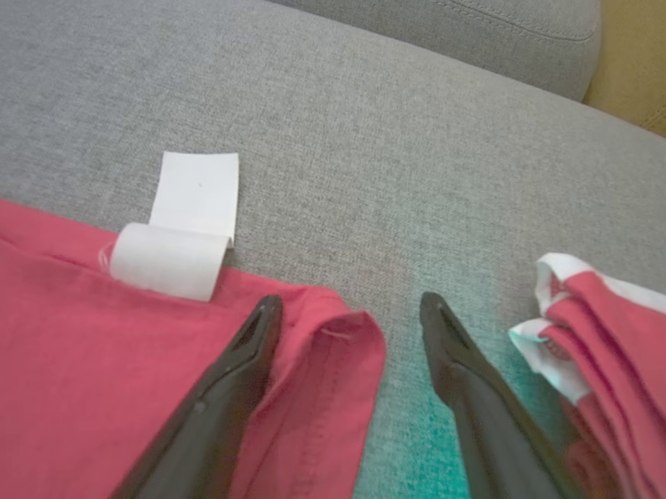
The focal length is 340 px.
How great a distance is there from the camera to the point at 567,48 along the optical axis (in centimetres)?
29.8

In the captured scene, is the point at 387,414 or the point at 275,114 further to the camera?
the point at 275,114

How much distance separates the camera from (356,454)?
8.4 centimetres

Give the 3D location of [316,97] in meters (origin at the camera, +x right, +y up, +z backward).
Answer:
(-0.007, 0.065, -0.152)

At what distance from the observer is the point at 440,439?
0.307 feet

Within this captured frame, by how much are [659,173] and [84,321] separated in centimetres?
27.5

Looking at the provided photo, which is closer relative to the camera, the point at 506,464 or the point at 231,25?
the point at 506,464

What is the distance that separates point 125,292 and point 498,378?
0.319 ft

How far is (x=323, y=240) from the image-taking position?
0.116 m

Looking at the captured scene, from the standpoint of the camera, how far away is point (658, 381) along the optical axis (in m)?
0.072

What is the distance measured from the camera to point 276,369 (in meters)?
0.086

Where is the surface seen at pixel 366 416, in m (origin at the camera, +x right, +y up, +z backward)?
(0.009, -0.045, -0.088)

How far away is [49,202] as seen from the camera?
10.5cm

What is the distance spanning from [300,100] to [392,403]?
12.3 centimetres

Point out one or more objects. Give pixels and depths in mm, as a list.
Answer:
- white tag [178, 222]: 108 mm

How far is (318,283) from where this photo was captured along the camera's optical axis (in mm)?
108

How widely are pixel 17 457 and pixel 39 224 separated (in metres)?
0.061

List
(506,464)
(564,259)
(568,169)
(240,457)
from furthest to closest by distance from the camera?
(568,169), (564,259), (240,457), (506,464)
